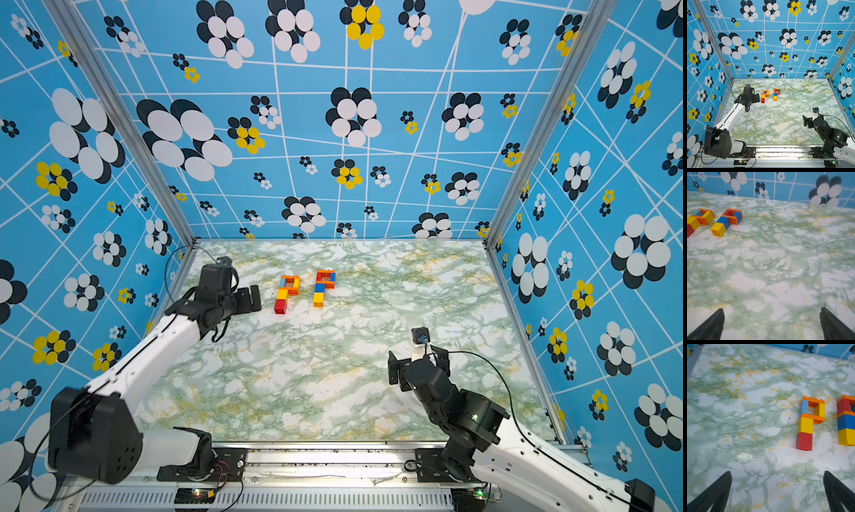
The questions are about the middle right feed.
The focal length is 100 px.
How far must I push the gripper forward so the fingertips line up with the tiny pale scrap at (754, 250)? Reply in plain English.

Depth-wise, along the approach, the tiny pale scrap at (754, 250) lies in front of the fingers by 257 millimetres.

Which side would I find the tiny pale scrap at (754, 250) on relative to my fingers, left or right? Reply in plain English.

Relative to the gripper, the tiny pale scrap at (754, 250) is on the left.

